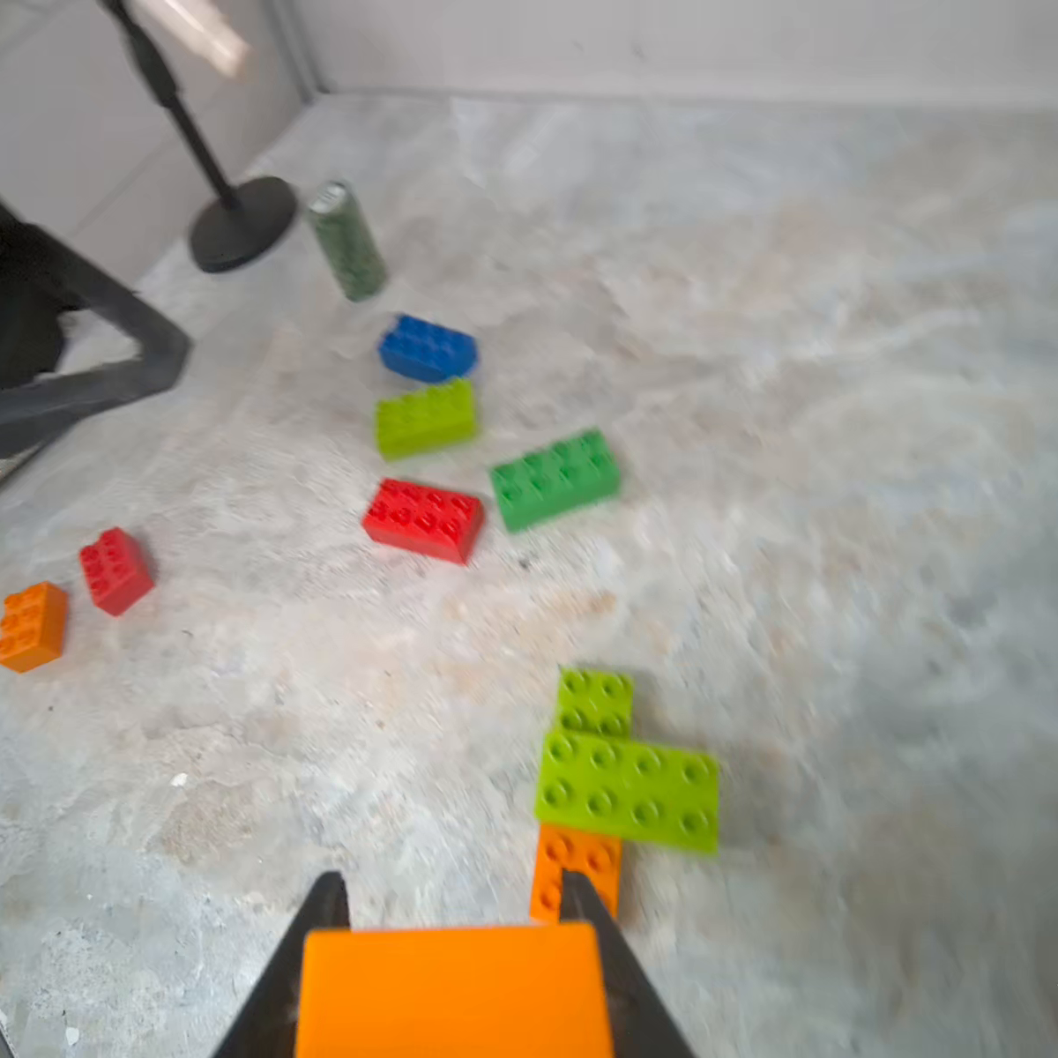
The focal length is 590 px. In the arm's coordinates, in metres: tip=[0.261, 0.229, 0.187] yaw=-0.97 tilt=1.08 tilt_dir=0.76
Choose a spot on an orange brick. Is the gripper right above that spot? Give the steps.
Orange brick: at (453, 995)
Spot straight below the gripper: (577, 953)
Error right in the image ≈ 0.007 m (measured in the arm's xy plane; from this camera angle, the point appears left of the landing spot)
Error up in the image ≈ -0.012 m
Image right, in the arm's axes = (cos(yaw), sin(yaw)) = (cos(-0.97), sin(-0.97)) = (0.565, -0.825)
Image up, in the arm's axes = (-sin(yaw), cos(yaw)) = (0.825, 0.565)
Move = error right × image right + error up × image up = 0.007 × (0.565, -0.825) + (-0.012) × (0.825, 0.565) = (-0.006, -0.013) m
Target = tip + move = (0.261, 0.229) + (-0.006, -0.013) = (0.255, 0.216) m
Length of the move = √((-0.006)² + (-0.013)²) = 0.014 m
Lined up (within 0.02 m)? 0.014 < 0.02, so yes
